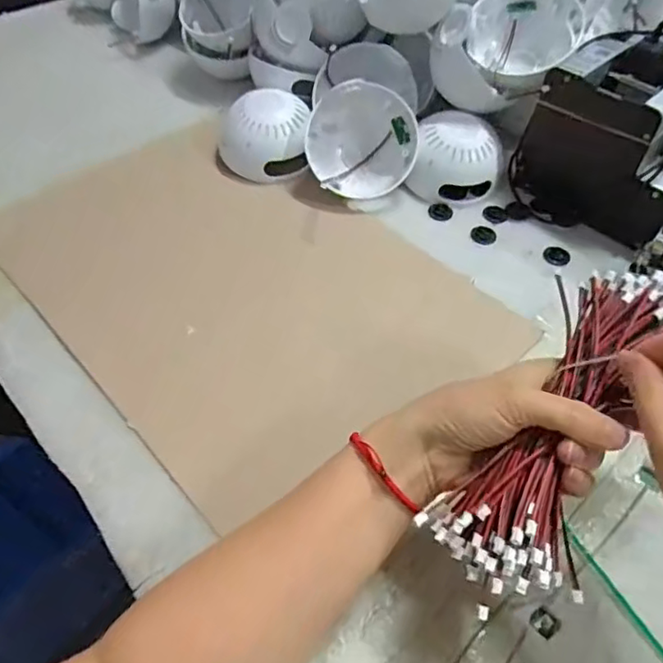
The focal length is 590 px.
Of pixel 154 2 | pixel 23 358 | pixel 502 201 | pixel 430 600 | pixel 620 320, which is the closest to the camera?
pixel 620 320

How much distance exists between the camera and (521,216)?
0.617 m

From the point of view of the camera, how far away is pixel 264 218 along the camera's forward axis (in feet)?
2.000

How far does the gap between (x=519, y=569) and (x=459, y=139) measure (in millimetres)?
443

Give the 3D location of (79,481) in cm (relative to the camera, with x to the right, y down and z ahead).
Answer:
(-18.7, 11.1, 43.6)

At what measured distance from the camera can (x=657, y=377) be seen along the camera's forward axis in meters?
0.293

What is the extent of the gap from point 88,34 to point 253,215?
48.3cm

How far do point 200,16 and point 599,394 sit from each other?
651 millimetres

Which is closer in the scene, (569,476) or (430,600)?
(569,476)

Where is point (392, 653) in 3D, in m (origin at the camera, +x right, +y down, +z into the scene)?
(0.038, 0.203, 0.370)

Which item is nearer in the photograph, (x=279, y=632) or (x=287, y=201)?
(x=279, y=632)

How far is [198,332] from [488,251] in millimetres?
292

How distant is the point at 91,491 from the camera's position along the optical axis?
430 mm

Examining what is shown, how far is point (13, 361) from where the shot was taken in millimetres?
496

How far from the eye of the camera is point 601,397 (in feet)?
1.073

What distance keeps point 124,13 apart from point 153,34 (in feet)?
0.235

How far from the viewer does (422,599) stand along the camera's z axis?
15.27 inches

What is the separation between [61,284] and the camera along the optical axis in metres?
0.527

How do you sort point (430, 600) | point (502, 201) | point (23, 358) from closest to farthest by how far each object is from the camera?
point (430, 600)
point (23, 358)
point (502, 201)

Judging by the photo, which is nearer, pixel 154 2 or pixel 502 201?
pixel 502 201

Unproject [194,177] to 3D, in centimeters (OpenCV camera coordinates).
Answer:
(-15.0, -16.9, 64.4)

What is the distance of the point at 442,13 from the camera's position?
58.4 centimetres

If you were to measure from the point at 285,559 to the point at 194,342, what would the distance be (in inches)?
9.21
